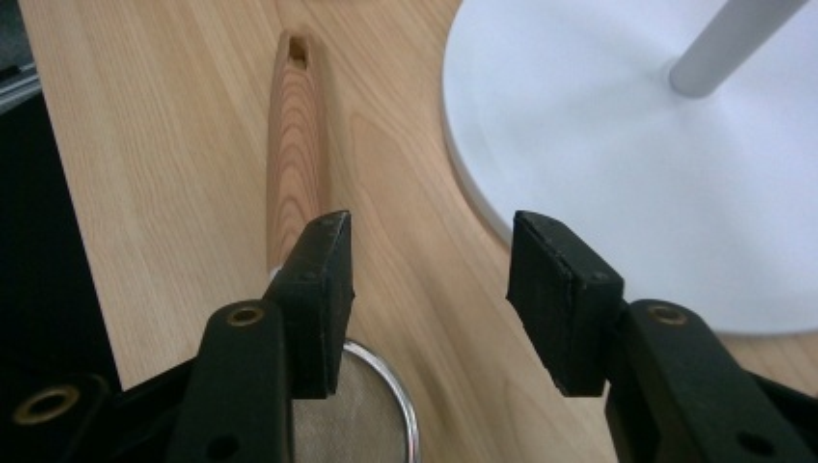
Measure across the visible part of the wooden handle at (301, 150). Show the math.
True span: about 2.1 cm
Edge pixels: (269, 150), (325, 150)
Span in the image = 325 - 269 = 56 px
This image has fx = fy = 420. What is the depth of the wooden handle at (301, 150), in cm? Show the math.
Distance from the camera = focal length * true span / span in the image = 420 * 2.1 / 56 = 15.8 cm
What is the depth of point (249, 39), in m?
0.205
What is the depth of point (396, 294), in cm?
16.1
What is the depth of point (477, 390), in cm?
14.9
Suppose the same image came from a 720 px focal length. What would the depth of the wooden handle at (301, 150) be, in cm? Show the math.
Distance from the camera = focal length * true span / span in the image = 720 * 2.1 / 56 = 27.0 cm
